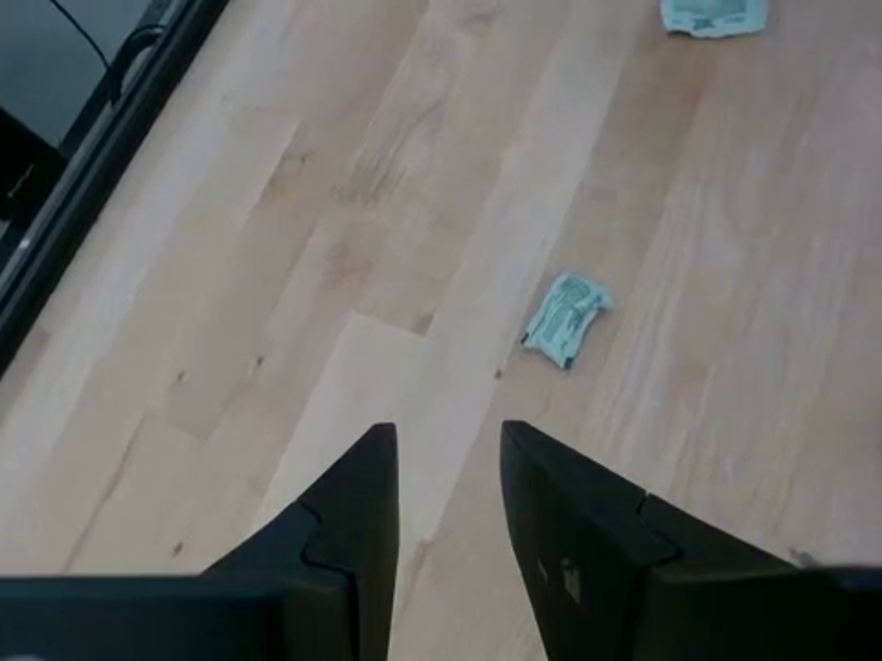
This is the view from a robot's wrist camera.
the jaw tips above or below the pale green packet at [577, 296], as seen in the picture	below
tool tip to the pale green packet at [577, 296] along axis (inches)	8.0
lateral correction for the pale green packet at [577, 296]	right
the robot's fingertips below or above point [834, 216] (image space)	below
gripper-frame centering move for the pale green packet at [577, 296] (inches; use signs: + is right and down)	3.5, 1.2
